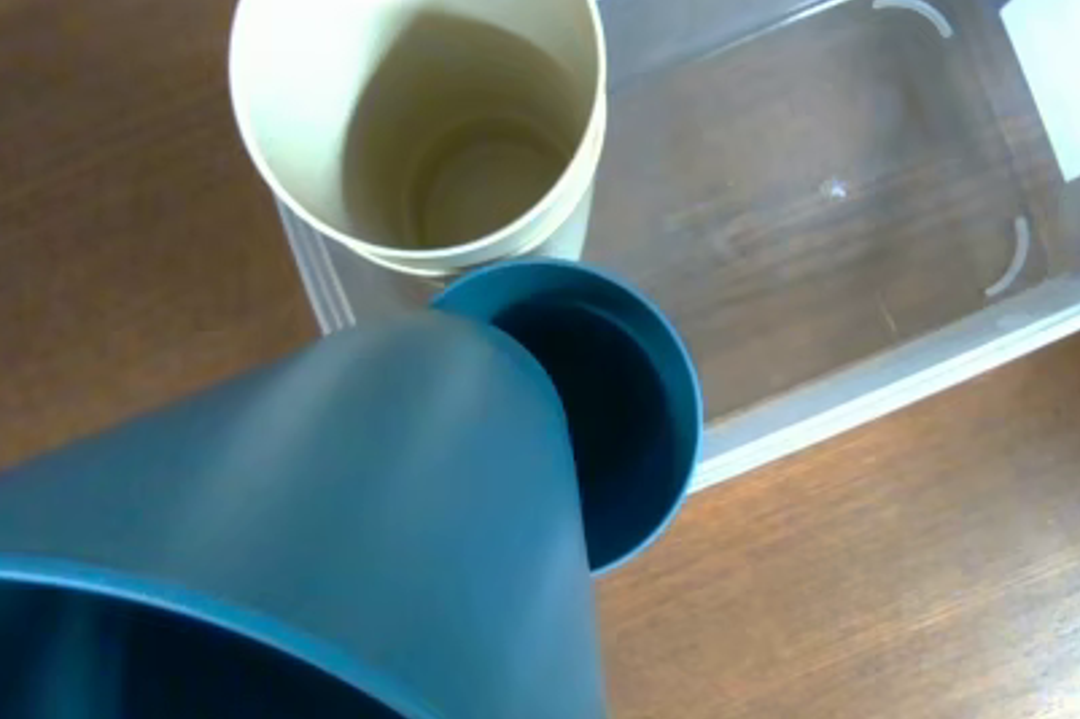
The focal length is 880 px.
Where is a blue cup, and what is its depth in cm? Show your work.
Location: (583, 321)
Edge pixels: (521, 261), (672, 513)
Size in the image = sqrt((672 - 521)**2 + (513 - 261)**2) = 294 px
True size ~ 8.1 cm
Distance = focal length * true size / size in the image = 880 * 8.1 / 294 = 24.2 cm
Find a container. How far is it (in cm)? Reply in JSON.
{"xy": [914, 184], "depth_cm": 40.9}
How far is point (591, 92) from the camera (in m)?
0.228
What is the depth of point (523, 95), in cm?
31.6
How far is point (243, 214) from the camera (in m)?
0.411
